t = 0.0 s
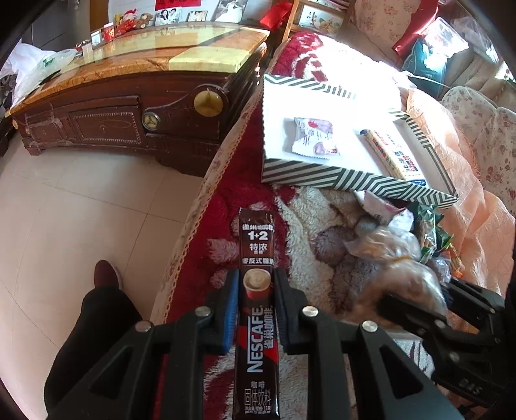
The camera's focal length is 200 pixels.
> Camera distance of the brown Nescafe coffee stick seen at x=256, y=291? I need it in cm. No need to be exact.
The depth is 11 cm.
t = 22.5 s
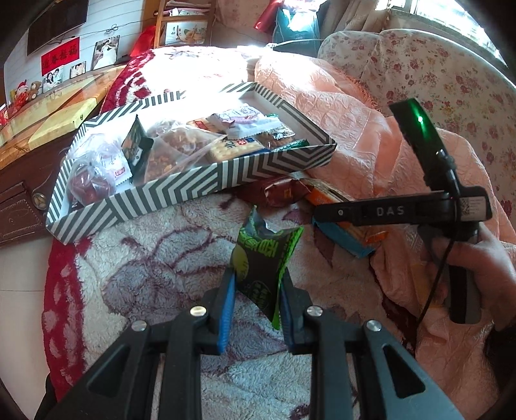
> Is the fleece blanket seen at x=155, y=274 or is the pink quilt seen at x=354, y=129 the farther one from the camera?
The pink quilt is further.
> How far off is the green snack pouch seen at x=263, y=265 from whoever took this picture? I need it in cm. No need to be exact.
Approximately 10 cm.
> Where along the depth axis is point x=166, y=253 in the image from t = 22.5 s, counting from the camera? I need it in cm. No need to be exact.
Its depth is about 15 cm.
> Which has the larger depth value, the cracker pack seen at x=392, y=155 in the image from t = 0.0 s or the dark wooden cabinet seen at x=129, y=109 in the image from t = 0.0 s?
The dark wooden cabinet, by depth.
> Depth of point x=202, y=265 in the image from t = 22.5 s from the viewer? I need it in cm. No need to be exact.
Estimated at 15 cm.
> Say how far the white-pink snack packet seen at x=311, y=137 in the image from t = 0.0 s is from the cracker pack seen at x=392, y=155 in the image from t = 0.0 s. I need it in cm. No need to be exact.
That's roughly 13 cm.
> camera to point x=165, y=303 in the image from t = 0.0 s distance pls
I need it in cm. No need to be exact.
The camera is 16 cm from point x=165, y=303 in the image from t = 0.0 s.
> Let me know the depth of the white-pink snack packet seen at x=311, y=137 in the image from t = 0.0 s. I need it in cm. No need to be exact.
Roughly 22 cm from the viewpoint.
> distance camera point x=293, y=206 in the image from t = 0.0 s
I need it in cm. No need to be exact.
The camera is 19 cm from point x=293, y=206 in the image from t = 0.0 s.
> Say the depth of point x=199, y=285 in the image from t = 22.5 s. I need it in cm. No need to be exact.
Its depth is about 14 cm.
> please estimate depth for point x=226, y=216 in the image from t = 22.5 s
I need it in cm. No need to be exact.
18 cm.
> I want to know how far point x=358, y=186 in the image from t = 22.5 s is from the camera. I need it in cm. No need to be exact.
Maybe 24 cm.
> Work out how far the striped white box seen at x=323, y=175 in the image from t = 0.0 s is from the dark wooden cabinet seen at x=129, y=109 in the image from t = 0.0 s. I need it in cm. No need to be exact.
About 59 cm, straight-line.
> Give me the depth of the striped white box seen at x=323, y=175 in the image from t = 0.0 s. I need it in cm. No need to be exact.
About 18 cm from the camera.
